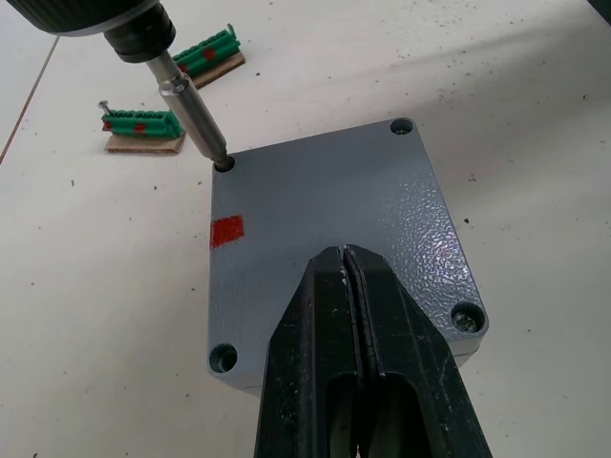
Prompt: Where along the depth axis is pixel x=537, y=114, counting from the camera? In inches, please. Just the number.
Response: 7.6

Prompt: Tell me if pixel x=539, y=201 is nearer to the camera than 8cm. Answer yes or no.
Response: No.

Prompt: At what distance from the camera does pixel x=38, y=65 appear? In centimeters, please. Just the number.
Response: 30.1

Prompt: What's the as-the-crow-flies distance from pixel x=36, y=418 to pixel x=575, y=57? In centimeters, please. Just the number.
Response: 32.0

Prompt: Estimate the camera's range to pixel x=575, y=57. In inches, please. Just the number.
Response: 8.3

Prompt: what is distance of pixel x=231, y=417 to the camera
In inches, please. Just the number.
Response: 5.4

